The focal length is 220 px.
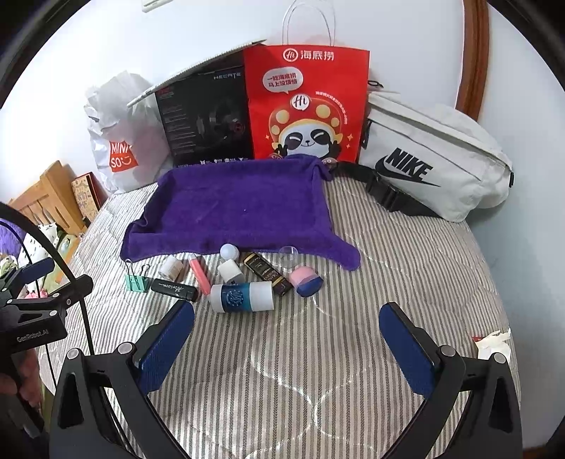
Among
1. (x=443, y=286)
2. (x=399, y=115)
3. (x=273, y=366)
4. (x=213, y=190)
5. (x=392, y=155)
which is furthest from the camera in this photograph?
(x=213, y=190)

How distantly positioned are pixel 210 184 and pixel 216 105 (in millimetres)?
172

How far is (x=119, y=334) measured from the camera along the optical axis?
0.745 ft

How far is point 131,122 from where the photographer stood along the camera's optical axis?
0.32 m

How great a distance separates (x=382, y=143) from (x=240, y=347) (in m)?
0.43

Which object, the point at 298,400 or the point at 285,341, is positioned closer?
the point at 298,400

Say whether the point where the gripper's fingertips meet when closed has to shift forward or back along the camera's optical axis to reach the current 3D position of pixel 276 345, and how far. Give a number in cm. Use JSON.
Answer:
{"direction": "forward", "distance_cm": 10.3}

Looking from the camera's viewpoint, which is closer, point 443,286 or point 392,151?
point 443,286

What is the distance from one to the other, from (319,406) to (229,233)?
249 millimetres

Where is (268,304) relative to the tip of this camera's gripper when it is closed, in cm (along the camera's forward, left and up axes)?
(11.2, 2.2, -3.7)

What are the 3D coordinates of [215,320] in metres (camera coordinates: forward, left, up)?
(0.253, 0.091, -0.103)

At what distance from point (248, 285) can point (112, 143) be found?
0.47m

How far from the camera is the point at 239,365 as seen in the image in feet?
0.70

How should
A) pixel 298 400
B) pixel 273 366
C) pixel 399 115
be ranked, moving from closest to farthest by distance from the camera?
pixel 298 400 < pixel 273 366 < pixel 399 115

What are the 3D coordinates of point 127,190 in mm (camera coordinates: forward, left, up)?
(449, 422, 132)

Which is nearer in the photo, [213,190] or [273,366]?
[273,366]

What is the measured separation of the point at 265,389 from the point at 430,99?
0.70 meters

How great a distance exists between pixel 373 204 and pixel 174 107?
1.526ft

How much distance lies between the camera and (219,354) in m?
0.22

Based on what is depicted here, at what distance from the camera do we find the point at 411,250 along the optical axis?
0.31m

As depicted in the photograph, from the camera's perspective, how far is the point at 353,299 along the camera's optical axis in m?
0.27

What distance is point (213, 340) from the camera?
0.23 metres

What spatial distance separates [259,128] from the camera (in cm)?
39.7

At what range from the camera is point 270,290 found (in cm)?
24.4

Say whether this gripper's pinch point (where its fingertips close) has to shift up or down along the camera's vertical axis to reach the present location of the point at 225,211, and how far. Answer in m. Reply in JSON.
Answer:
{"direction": "up", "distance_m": 0.087}

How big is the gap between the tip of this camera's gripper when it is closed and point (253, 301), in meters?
0.12

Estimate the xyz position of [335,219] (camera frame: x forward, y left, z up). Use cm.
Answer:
(36.3, -8.3, 3.5)
